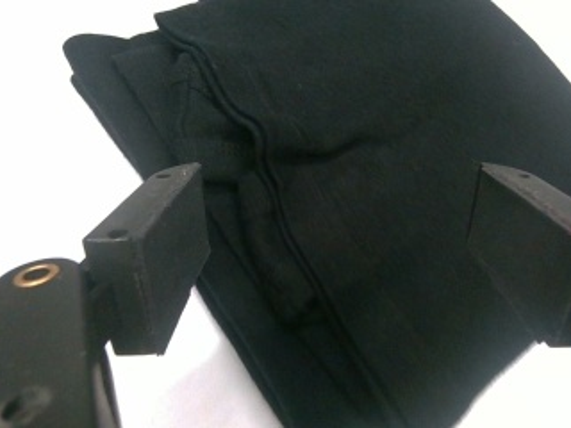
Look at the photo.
Tell me how far into the scene pixel (505, 245) sits, measured from the camera.
Answer: 0.088 m or so.
What depth would a depth sensor at the camera report for pixel (338, 236)?
Answer: Its depth is about 0.133 m.
What's the straight distance from pixel (338, 236) over to pixel (422, 200)?
Answer: Close to 0.035 m.
Checking: how far is pixel (407, 22) from my camera right now?
Answer: 0.166 m, roughly.
Check which of pixel (411, 56) and pixel (243, 213) is farther from the camera.
Answer: Pixel (411, 56) is farther.
Using depth, how far is pixel (505, 245) from pixel (243, 213)?
Answer: They're about 0.082 m apart.
Straight-line distance, pixel (125, 125) to pixel (411, 56)?
Answer: It's about 0.119 m.
